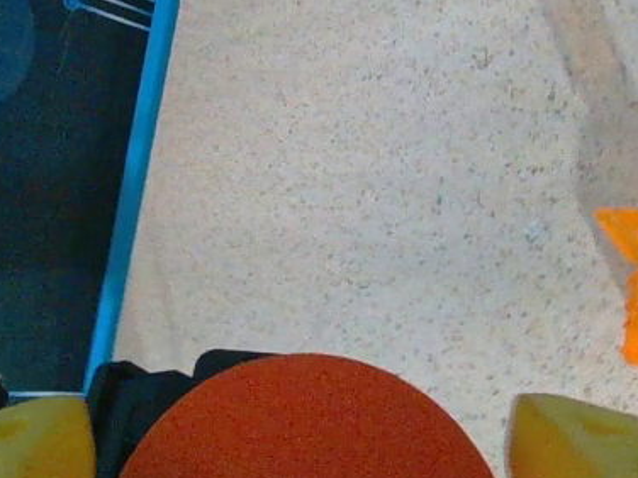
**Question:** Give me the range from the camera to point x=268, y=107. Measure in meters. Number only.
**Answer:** 0.54

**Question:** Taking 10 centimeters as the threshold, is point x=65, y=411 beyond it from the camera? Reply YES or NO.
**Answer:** NO

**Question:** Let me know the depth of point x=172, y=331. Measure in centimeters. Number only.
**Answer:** 60

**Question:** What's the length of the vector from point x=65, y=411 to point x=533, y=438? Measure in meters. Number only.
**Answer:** 0.06

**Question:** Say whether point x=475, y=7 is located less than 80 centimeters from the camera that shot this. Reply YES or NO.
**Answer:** YES

